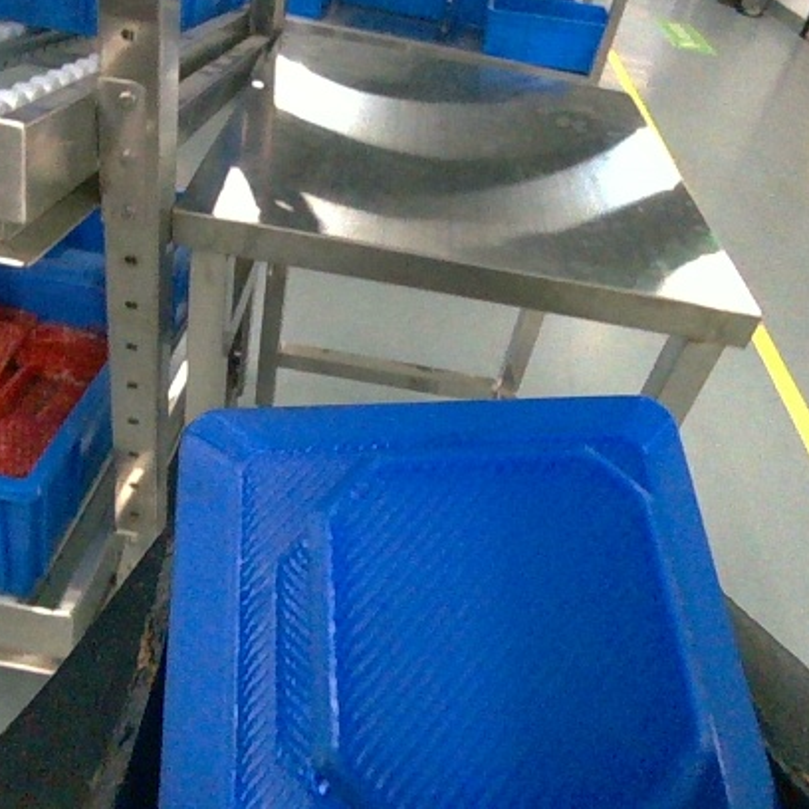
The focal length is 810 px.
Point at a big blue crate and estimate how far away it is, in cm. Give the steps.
Pixel: (443, 601)
Edges: (173, 602), (722, 602)
Apparent size = 722 − 173 = 549 px
Real size ≈ 4.4 cm
Depth = focal length × real size ÷ apparent size = 810 × 4.4 ÷ 549 = 6.5 cm
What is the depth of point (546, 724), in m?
0.061
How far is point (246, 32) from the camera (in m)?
1.189
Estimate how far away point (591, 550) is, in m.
0.065
